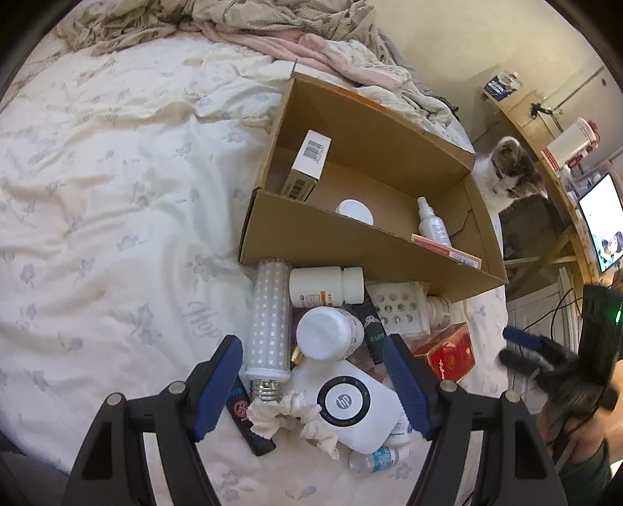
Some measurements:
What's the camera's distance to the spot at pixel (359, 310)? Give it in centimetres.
Roughly 20 cm
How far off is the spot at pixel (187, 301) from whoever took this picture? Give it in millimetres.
Roughly 173 mm
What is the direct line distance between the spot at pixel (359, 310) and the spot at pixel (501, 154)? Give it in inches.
Roughly 12 in
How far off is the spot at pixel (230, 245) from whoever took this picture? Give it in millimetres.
Roughly 203 mm
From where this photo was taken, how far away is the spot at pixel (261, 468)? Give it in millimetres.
Roughly 140 mm
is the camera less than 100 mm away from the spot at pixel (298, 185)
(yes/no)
No
